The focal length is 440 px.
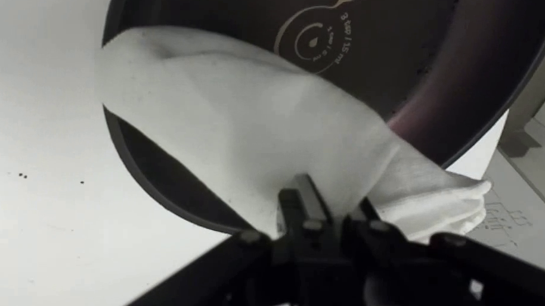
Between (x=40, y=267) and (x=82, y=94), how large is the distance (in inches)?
7.87

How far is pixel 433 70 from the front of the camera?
38.3 cm

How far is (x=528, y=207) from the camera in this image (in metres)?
1.489

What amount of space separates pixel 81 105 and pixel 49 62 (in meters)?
0.039

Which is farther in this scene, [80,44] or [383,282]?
[80,44]

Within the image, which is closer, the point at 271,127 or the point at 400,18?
the point at 271,127

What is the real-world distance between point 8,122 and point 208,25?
15.5cm

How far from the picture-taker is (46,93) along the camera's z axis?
287mm

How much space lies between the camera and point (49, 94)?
288 millimetres

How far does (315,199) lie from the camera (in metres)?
0.152

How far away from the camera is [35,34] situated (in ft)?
0.852

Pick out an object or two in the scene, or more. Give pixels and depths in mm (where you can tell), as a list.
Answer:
- cloth (225,104)
- pan (482,33): 356 mm

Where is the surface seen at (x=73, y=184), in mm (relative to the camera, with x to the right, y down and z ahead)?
(-162, 26, 345)

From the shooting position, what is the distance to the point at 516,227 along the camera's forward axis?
1420 mm

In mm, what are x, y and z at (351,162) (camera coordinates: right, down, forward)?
(29, 3, 163)

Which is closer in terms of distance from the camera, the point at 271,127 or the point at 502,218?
the point at 271,127

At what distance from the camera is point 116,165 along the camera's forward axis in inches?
13.64

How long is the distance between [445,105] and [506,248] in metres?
1.147
